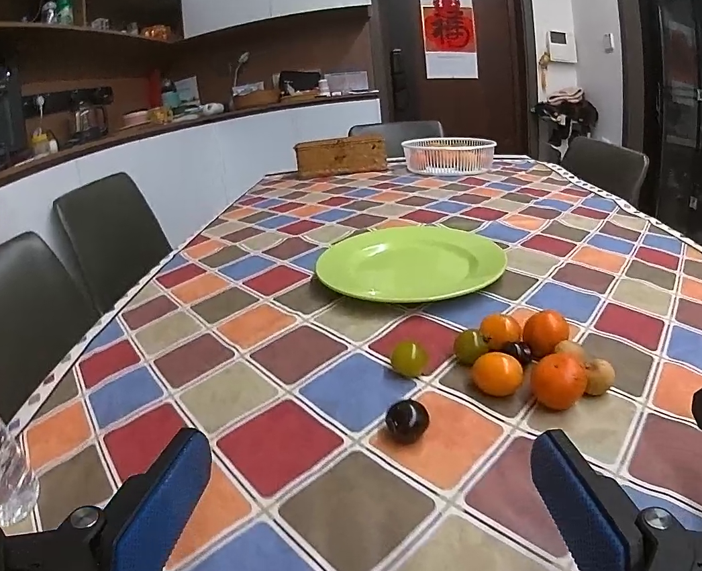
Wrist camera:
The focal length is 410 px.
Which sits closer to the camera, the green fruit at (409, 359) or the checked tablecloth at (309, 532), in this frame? The checked tablecloth
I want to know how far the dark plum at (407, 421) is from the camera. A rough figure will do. 0.24 m
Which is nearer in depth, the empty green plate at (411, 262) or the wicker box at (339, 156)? The empty green plate
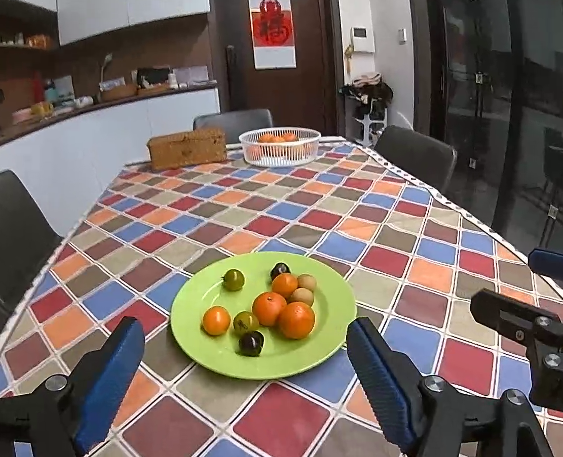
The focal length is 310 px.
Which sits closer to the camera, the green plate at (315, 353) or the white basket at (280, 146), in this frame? The green plate
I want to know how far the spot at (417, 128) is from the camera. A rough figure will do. 1.86 m
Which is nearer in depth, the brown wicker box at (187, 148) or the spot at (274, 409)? The spot at (274, 409)
